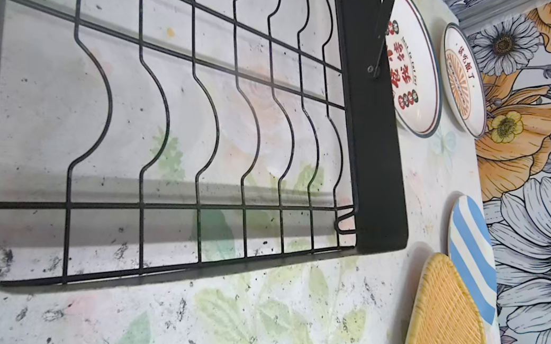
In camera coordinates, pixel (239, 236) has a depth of 10.2 inches.
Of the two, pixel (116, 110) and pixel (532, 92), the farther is pixel (532, 92).
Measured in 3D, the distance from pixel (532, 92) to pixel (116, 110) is 31.6 inches.
